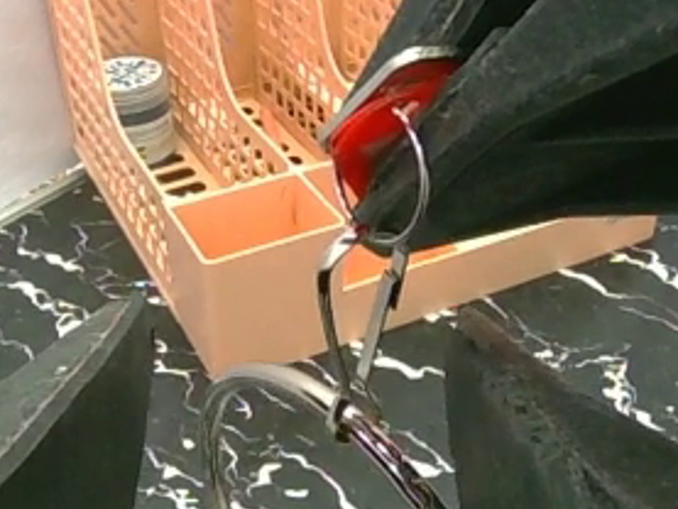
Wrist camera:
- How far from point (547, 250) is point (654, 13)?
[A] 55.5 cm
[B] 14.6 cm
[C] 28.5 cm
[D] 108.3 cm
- [A] 55.5 cm
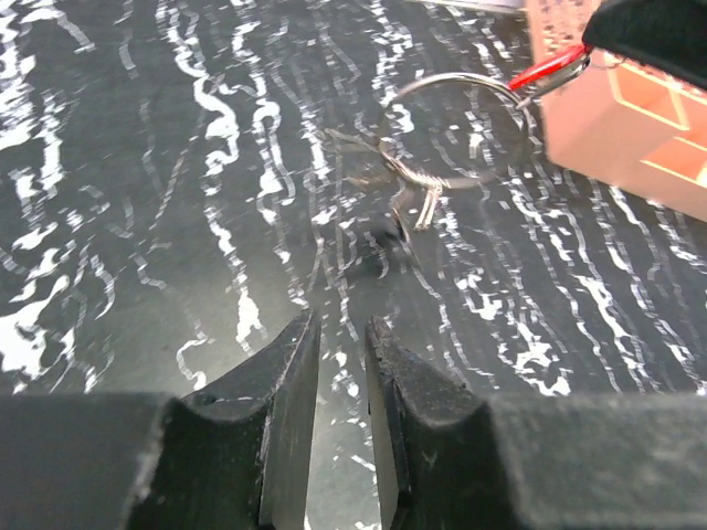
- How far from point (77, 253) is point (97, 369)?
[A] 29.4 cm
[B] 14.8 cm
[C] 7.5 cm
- [C] 7.5 cm
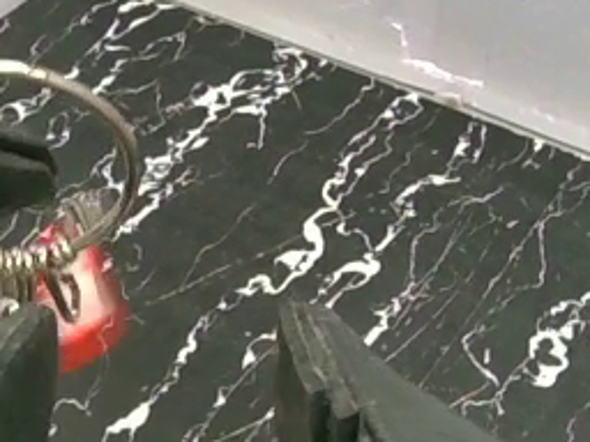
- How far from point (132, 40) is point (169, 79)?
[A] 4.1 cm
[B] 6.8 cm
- [B] 6.8 cm
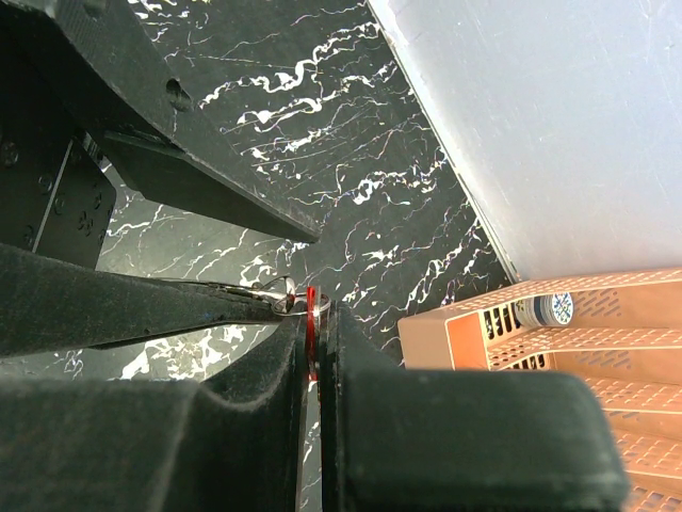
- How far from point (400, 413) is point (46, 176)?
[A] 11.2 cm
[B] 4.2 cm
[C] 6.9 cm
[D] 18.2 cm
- [A] 11.2 cm
